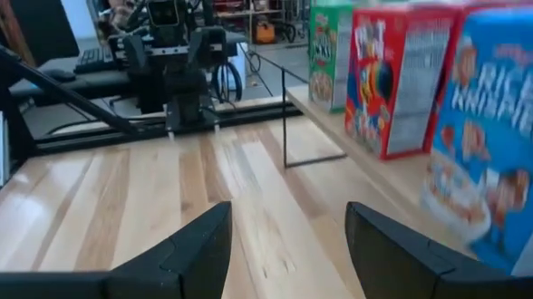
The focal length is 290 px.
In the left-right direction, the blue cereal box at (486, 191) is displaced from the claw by 11.1 centimeters right.
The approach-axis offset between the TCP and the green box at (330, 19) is 26.3 centimeters.
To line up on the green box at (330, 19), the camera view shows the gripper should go up.
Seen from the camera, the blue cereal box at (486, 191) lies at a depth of 15.7 centimeters.
